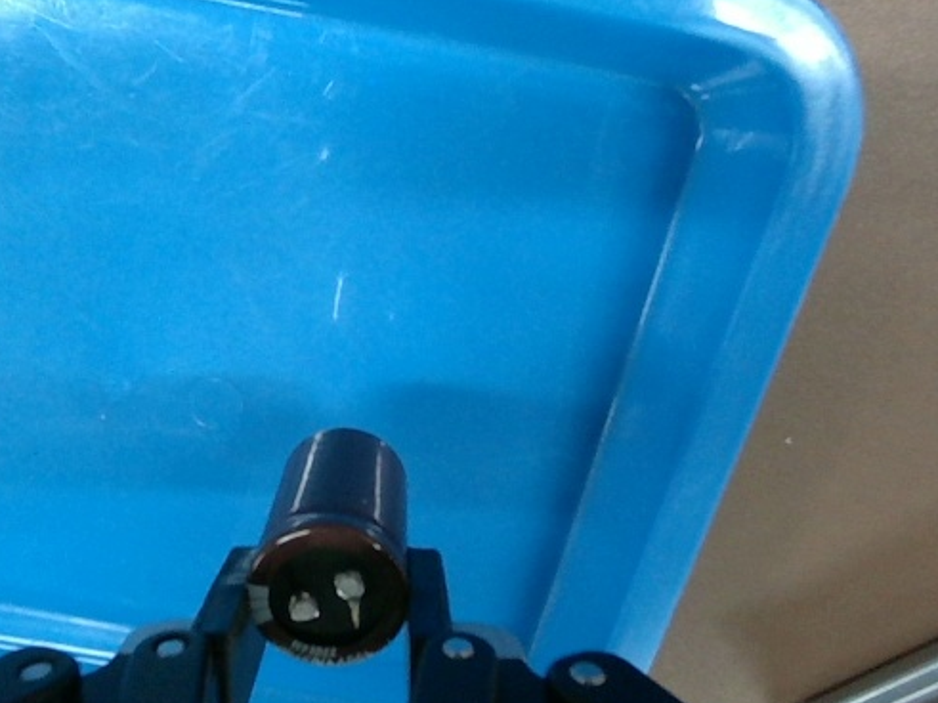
Q1. Should a rope on the blue tray at [167, 176] be pulled rightwards to centre it in the frame?
A1. yes

Q2. Of left or right, which half of the picture contains the capacitor?
A2. left

Q3. A puck slides from the capacitor horizontally toward the left border of the image. Will it go over the image's central vertical line?
A3. no

